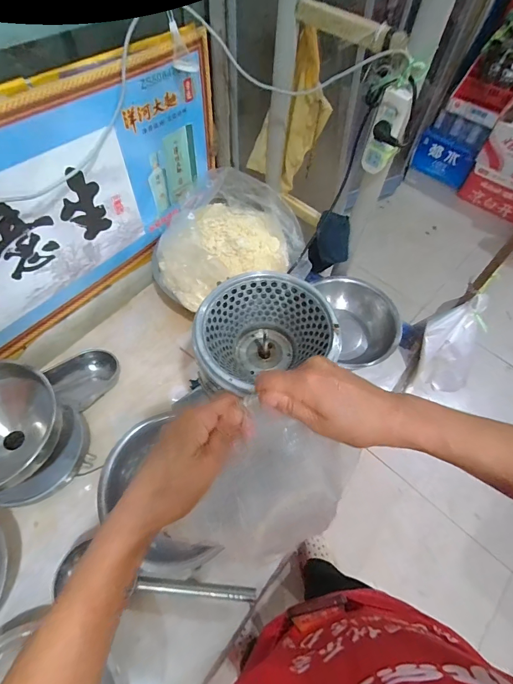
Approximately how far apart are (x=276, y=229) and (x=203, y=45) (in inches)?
18.84

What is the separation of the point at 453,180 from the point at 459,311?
1684mm

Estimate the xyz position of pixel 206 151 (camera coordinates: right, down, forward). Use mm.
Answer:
(-153, -579, 1080)

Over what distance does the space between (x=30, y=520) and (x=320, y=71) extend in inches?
48.53

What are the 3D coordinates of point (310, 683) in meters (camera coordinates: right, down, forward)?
(0.048, 0.306, 0.318)

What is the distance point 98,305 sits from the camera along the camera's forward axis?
107.0 centimetres

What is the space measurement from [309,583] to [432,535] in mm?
496

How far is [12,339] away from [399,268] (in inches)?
68.12

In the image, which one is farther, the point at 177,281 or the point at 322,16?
the point at 177,281

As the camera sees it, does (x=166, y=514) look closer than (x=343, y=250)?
Yes

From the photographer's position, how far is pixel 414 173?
84.46 inches

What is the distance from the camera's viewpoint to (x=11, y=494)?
74.9cm

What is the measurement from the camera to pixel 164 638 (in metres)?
0.713

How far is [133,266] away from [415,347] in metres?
0.892

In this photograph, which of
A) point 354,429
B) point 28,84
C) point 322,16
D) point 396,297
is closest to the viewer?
point 354,429

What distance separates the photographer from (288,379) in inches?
11.87

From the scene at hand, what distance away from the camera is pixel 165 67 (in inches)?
32.20

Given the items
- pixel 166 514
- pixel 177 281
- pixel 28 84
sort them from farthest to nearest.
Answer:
1. pixel 177 281
2. pixel 28 84
3. pixel 166 514

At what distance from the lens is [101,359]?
936 mm

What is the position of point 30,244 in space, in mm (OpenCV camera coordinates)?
(-520, -223, 815)

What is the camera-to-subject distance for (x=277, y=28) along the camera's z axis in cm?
80.6

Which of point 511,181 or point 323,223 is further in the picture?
point 511,181

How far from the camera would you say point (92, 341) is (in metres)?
1.059
